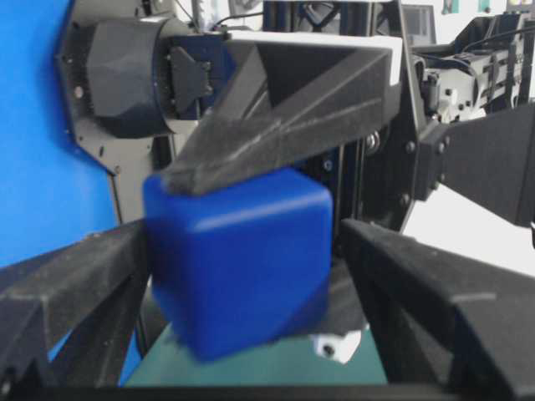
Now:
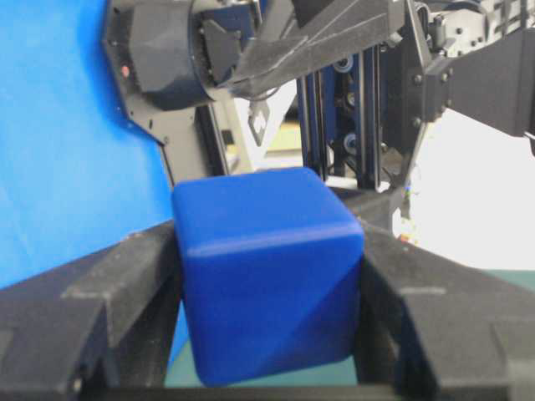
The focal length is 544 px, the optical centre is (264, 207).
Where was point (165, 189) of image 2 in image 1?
[112, 221]
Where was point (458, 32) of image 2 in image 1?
[447, 93]
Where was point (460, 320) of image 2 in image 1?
on the gripper
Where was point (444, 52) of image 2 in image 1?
[438, 116]
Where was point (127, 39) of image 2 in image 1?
[85, 58]
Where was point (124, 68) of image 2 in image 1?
[78, 88]
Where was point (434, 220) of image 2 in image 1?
hidden
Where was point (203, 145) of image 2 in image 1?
hidden
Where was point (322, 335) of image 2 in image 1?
moved
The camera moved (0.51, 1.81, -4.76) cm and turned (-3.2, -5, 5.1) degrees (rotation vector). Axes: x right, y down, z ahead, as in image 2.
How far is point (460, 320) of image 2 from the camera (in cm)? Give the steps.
In image 1: it moves with the camera, so can't triangulate
Depth by eye ≈ 8.1 cm
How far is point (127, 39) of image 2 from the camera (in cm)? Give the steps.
In image 1: (85, 58)
Lens distortion: small
With the camera's turn undone = (85, 58) rotated by (3.2, 5, -5.1) degrees = (120, 43)
Disparity in x = 120 − 127 = -7 px, too small to triangulate
Depth by eye ≈ 58.1 cm
